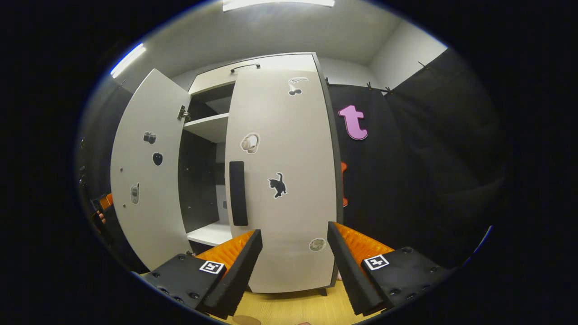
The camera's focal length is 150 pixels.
Operator: Is the spot at (212,211) or is the spot at (317,148) the farther one from the camera? Tell me briefly.
Robot: Farther: the spot at (212,211)
Operator: Is the black cat sticker at (277,185) or is the spot at (364,222) the farther one from the camera? Tell me briefly.
Robot: Farther: the spot at (364,222)
Operator: Is the spot at (307,180) or is the spot at (223,185) the farther one from the camera? Tell me briefly.
Robot: Farther: the spot at (223,185)
Operator: Judging from the image, how far is the spot at (212,211) from the black cat sticker at (277,185)? Roughly is fine. Tell me briefly.
Robot: About 482 millimetres apart.
Operator: how about the spot at (313,86), is it farther than 300 millimetres from the camera
Robot: yep
Operator: How much distance lies between the spot at (307,180) and the spot at (313,86), point to point? Roughly is fine. Tell me briefly.
Robot: That's roughly 315 millimetres.
